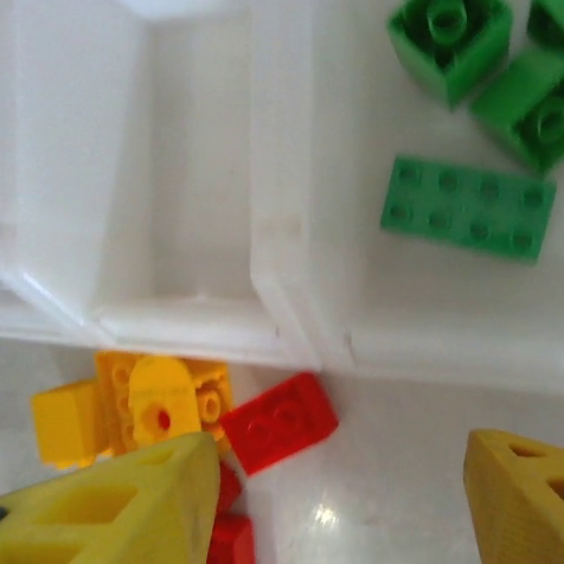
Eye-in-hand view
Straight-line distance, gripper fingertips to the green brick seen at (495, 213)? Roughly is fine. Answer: 12 cm
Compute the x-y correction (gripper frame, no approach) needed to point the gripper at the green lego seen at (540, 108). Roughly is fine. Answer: right by 7 cm / up by 5 cm
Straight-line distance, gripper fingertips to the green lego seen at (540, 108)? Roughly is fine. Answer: 15 cm
